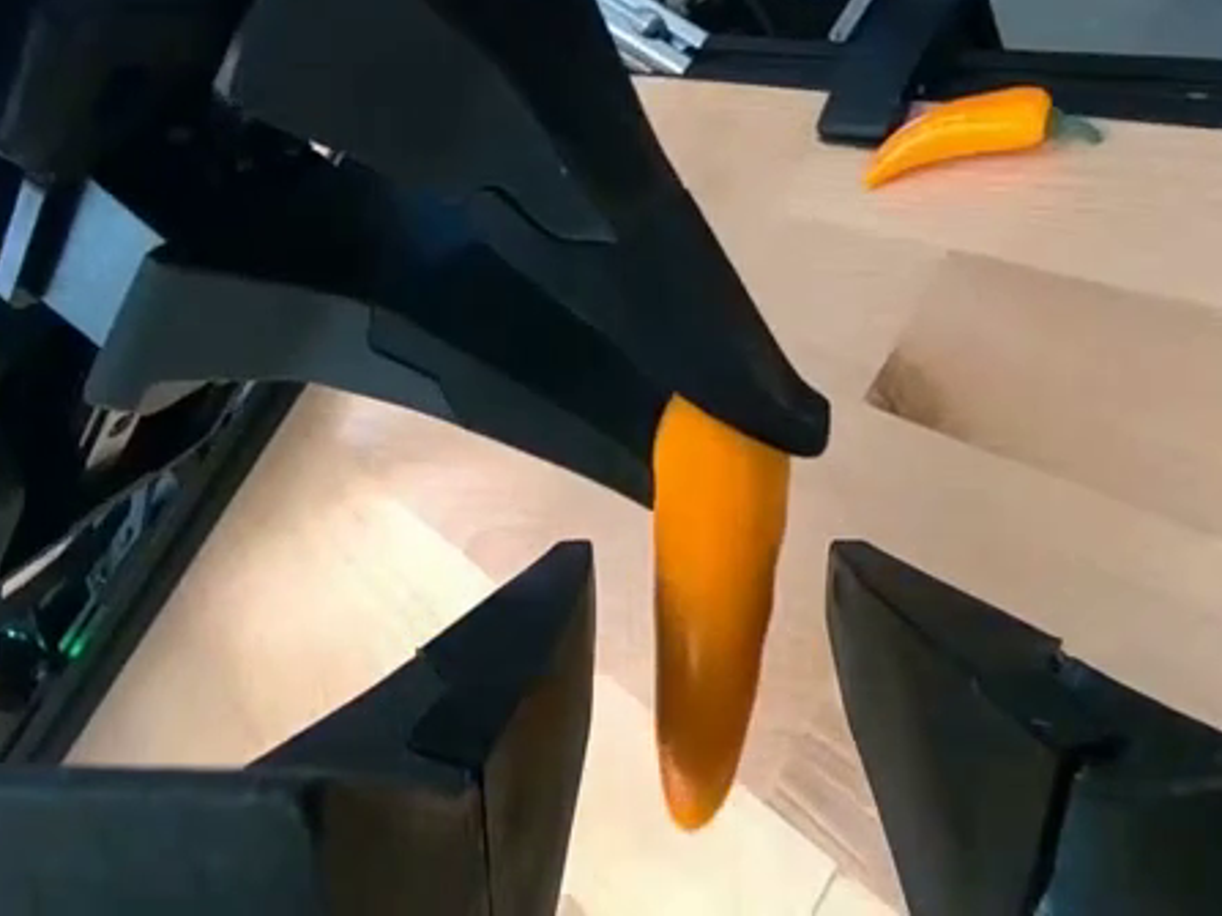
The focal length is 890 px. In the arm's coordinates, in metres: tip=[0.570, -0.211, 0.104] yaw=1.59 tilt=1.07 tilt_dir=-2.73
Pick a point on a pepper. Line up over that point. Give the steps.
Pepper: pixel (712, 602)
Spot straight below the gripper: (726, 587)
Error right in the image ~ 0.003 m
Error up in the image ~ -0.005 m
Image right, in the arm's axes = (cos(yaw), sin(yaw)) = (cos(1.59), sin(1.59)) = (-0.019, 1.000)
Image up, in the arm's axes = (-sin(yaw), cos(yaw)) = (-1.000, -0.019)
Move = error right * image right + error up * image up = 0.003 * (-0.019, 1.000) + (-0.005) * (-1.000, -0.019) = (0.005, 0.003) m
New position = tip + move = (0.570, -0.211) + (0.005, 0.003) = (0.575, -0.208) m
Length of the move = sqrt(0.005**2 + 0.003**2) = 0.006 m
Lined up already (within 0.02 m)? 0.006 < 0.02, so yes
